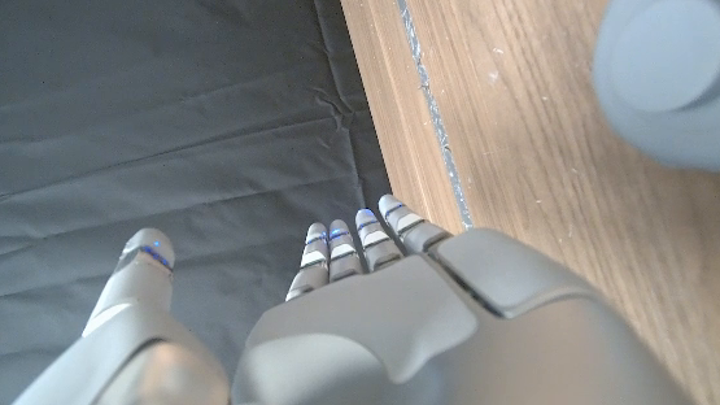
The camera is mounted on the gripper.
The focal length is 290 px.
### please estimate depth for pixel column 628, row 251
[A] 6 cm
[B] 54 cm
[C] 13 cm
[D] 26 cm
[C]

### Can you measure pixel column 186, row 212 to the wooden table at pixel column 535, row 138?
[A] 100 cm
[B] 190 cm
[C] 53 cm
[C]

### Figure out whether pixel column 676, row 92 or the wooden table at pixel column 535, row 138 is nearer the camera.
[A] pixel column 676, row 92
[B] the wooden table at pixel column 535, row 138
[A]

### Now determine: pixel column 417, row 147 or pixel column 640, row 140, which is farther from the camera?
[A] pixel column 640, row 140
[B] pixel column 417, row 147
[B]

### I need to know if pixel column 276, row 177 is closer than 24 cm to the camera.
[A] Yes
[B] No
[B]

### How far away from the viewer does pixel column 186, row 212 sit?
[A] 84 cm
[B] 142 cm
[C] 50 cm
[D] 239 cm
[C]

